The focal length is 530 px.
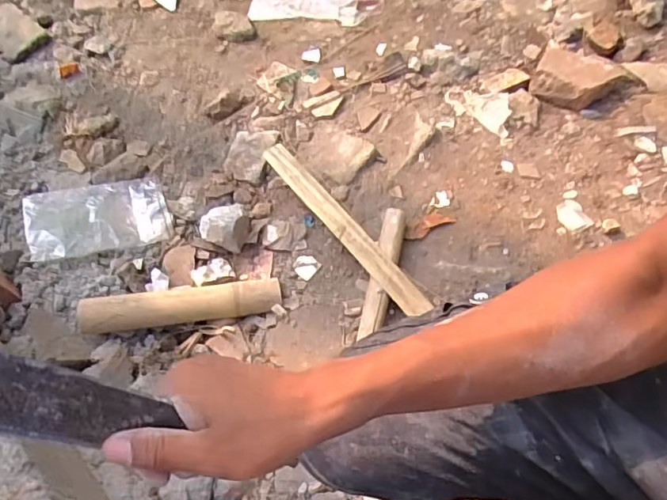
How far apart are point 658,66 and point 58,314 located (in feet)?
3.77

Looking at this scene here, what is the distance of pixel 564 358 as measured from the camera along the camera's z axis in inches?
13.18

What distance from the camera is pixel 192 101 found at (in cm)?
105.1

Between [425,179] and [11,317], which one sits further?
[425,179]

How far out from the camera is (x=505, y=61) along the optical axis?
107.4 centimetres

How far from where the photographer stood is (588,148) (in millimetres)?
923

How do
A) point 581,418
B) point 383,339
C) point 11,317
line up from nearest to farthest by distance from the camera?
point 581,418 < point 383,339 < point 11,317

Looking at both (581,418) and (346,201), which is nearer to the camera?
(581,418)

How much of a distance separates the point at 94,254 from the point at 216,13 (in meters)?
0.67

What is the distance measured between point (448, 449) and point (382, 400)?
128 mm

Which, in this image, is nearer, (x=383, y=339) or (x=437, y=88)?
(x=383, y=339)

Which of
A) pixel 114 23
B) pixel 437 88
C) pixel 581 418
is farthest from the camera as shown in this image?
pixel 114 23

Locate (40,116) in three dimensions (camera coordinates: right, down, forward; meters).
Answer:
(-0.587, -0.267, 1.063)

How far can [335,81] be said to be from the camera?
3.528 feet

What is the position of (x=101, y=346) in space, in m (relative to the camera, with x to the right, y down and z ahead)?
(-0.325, 0.136, 0.745)

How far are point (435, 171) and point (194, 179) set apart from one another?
420mm

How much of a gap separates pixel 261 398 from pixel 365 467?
0.516 feet

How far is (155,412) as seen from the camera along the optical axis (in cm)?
31.2

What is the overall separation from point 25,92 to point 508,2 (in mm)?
1064

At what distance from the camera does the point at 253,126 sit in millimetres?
1004

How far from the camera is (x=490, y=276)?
0.78 metres

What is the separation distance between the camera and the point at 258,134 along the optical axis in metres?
0.97

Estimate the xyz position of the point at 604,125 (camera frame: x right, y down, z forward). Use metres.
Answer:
(0.487, -0.224, 0.951)
